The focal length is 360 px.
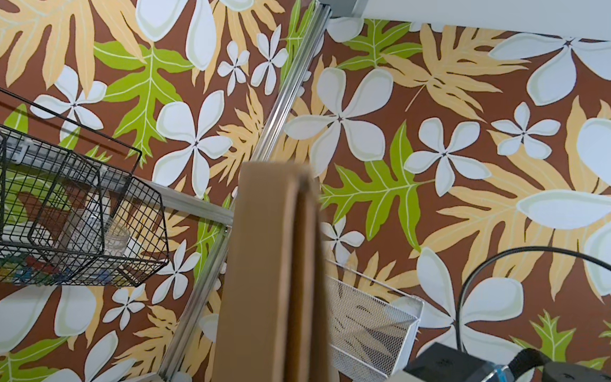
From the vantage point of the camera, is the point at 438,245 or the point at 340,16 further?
the point at 340,16

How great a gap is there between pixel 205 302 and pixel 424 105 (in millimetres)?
636

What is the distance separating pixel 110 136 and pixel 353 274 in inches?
20.07

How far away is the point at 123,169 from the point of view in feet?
1.753

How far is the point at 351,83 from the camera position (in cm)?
82.8

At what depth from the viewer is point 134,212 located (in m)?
0.580

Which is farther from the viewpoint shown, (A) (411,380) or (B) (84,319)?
(B) (84,319)

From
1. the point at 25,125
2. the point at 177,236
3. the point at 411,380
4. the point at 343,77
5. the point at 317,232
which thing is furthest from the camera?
the point at 343,77

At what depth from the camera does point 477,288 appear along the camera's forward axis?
0.661 m

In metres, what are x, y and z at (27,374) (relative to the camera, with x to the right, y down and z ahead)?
(-0.441, 0.273, 0.510)

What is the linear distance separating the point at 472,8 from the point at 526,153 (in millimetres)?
301

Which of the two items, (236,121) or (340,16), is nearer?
(236,121)

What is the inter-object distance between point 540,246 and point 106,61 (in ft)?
2.341

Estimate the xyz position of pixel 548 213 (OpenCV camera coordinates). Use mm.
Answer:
(383, 31, 648)

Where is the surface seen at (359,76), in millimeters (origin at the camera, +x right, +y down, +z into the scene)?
(115, -245, 824)

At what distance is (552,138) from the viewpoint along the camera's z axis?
0.666 metres

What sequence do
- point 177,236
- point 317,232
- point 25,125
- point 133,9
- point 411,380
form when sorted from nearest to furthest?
point 317,232
point 411,380
point 25,125
point 133,9
point 177,236

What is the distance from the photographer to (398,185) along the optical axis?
0.741 metres

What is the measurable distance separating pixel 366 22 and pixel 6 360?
91.8 centimetres

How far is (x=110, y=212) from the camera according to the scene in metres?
0.527

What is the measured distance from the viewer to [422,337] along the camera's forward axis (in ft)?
2.214

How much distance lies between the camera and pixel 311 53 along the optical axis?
0.877m

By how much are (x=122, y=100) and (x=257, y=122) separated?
367 millimetres
